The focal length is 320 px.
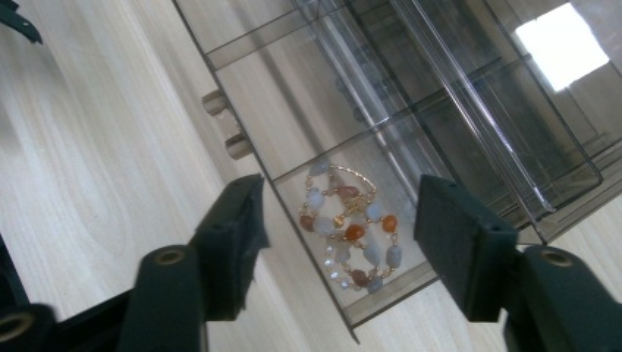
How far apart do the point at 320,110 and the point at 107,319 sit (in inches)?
7.99

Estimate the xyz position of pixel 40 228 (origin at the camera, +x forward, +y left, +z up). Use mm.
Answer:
(215, 183, -35)

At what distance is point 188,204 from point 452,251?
0.618 feet

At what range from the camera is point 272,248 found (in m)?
0.225

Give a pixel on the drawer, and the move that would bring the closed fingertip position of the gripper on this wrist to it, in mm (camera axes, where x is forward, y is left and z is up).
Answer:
[294, 96], offset (130, 21, 70)

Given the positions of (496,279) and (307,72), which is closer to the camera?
(496,279)

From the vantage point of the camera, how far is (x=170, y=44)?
24.1 cm

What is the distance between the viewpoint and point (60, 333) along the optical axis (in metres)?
0.056

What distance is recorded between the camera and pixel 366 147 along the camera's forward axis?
0.242m

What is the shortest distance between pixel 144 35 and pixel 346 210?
0.207 meters

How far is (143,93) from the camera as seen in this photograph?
234mm

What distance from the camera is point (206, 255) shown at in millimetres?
71

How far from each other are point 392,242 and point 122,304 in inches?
4.88

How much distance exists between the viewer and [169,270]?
62 millimetres

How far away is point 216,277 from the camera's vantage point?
7.2 cm

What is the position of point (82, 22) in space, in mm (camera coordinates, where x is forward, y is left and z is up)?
(238, 171, 116)

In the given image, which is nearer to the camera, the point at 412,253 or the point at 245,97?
the point at 412,253

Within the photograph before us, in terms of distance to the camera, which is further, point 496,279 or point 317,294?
point 317,294
